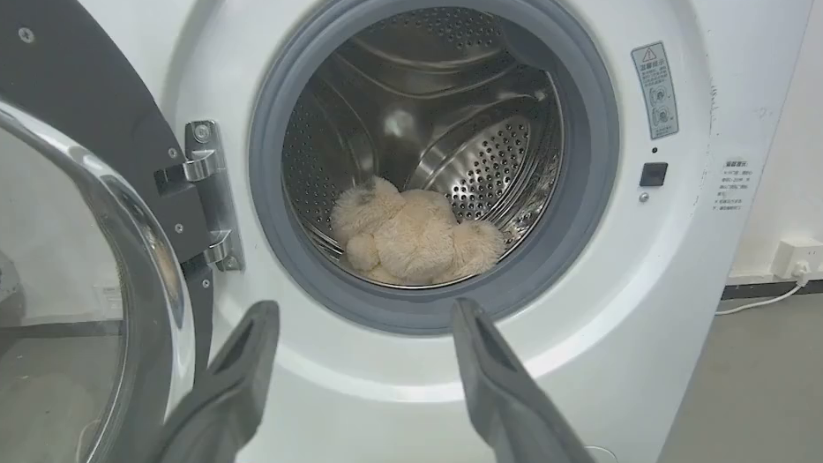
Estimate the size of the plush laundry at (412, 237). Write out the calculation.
Real span ≈ 21.1 cm
Edge pixels: (331, 217), (499, 259)
Span in pixels = √((499 − 331)² + (259 − 217)²) = 173 px
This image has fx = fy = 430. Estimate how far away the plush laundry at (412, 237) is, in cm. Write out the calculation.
Depth = focal length × real span ÷ span in pixels = 430 × 21.1 ÷ 173 = 52.4 cm
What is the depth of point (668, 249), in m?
0.42
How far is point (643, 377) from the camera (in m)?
0.49
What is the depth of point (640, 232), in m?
0.42
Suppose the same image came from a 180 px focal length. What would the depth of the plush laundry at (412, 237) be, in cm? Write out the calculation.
Depth = focal length × real span ÷ span in pixels = 180 × 21.1 ÷ 173 = 22.0 cm
